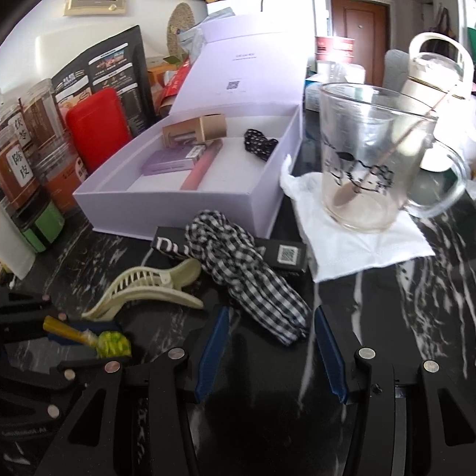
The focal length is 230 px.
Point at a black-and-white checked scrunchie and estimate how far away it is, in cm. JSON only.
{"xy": [226, 253], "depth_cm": 12.5}
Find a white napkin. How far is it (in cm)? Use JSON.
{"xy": [342, 252], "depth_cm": 16.6}
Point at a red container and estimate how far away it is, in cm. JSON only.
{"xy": [98, 124], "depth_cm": 22.6}
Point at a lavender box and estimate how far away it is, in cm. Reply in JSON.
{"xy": [246, 75], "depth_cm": 27.9}
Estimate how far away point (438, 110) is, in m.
0.169
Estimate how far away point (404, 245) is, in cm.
16.5
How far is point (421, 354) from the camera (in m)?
0.111
